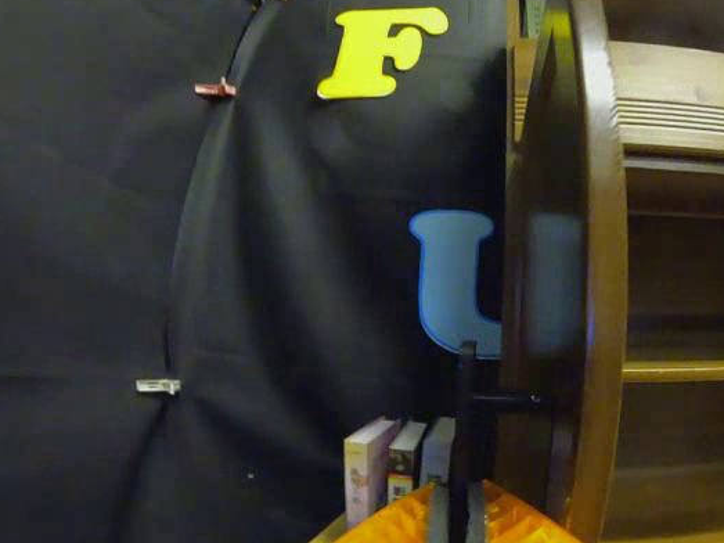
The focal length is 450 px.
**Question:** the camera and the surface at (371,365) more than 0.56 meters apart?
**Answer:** yes

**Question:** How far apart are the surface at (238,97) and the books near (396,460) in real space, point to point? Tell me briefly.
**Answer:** The surface at (238,97) and the books near (396,460) are 0.942 meters apart.

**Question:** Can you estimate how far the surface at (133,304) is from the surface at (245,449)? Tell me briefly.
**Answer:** Going straight from the surface at (245,449) to the surface at (133,304) covers 0.412 meters.

